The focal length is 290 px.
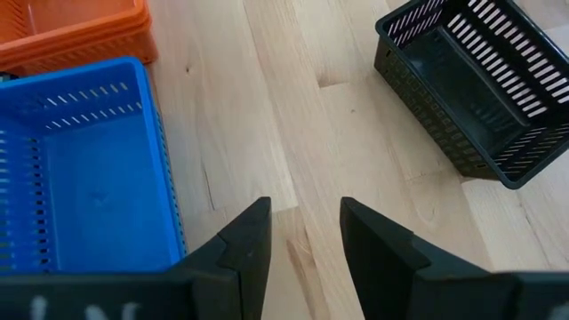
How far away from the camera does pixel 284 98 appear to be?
26.1 centimetres

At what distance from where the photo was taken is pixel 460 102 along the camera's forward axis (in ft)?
0.879

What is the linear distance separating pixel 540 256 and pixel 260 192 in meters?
0.240

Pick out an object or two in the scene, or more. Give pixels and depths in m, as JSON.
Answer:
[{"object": "black basket", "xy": [471, 89], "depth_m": 0.272}]

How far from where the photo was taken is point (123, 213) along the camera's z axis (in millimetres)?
228

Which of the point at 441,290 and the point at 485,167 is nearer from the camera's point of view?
the point at 441,290

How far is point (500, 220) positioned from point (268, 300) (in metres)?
0.208

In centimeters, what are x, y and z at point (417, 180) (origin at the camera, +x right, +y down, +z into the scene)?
(11.6, 1.7, 24.9)

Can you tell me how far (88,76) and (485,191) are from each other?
324mm

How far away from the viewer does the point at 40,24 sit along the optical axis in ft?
0.862

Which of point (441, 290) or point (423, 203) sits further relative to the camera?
point (423, 203)

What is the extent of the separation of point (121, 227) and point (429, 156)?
0.266m

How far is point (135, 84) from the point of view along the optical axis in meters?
0.212

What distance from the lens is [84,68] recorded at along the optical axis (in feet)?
0.613

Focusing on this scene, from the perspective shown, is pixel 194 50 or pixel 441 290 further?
pixel 194 50

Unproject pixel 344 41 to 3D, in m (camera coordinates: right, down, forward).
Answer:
(0.059, -0.116, 0.277)

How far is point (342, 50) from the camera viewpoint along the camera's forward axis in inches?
10.83

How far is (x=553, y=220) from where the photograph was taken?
0.246 m
